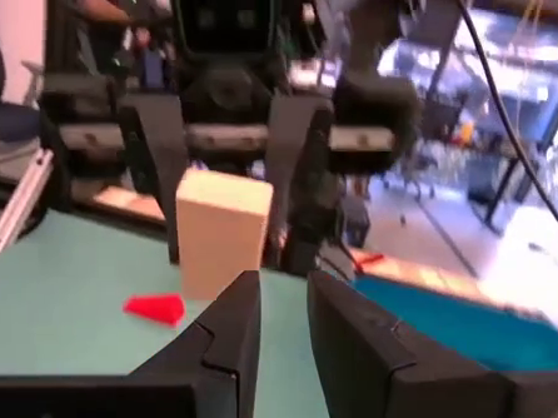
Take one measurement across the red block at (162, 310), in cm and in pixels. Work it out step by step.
Actual size ~ 6.5 cm
Edge pixels: (124, 310), (184, 310)
Size in the image = 184 - 124 = 60 px
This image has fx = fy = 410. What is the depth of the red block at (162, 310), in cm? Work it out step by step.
Depth = focal length * actual size / size in the image = 410 * 6.5 / 60 = 44.4 cm
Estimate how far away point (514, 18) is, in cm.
338.8
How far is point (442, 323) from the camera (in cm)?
49.5
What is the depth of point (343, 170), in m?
0.236
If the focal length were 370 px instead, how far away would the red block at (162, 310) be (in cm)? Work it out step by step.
Depth = focal length * actual size / size in the image = 370 * 6.5 / 60 = 40.1 cm
